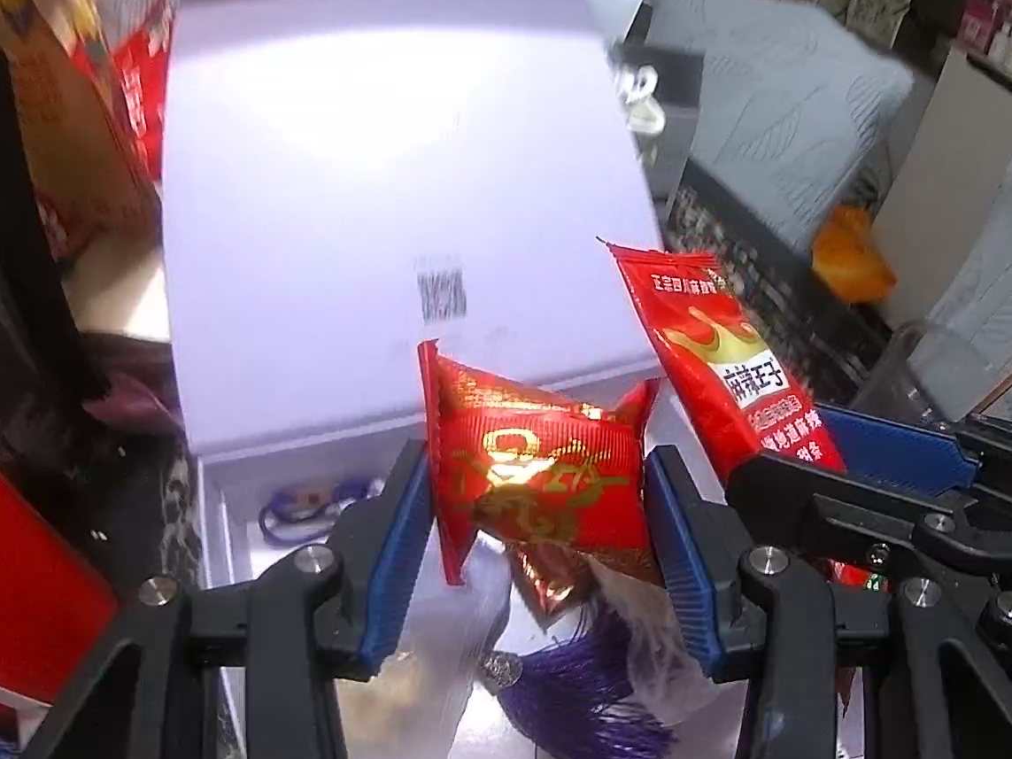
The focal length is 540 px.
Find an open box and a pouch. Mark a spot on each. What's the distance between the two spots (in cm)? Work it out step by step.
Open box: at (220, 566), depth ≈ 15.5 cm
Pouch: at (538, 477), depth ≈ 9.8 cm
Offset across the image ≈ 12.8 cm
Depth offset = 15.5 - 9.8 = 5.7 cm
Distance = √(offset across the image² + depth offset²) = √(12.8² + 5.7²) = 14.0 cm
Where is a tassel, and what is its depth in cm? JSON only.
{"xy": [583, 708], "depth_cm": 17.2}
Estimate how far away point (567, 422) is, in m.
0.11
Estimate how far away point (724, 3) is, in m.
0.67
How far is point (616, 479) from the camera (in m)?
0.10
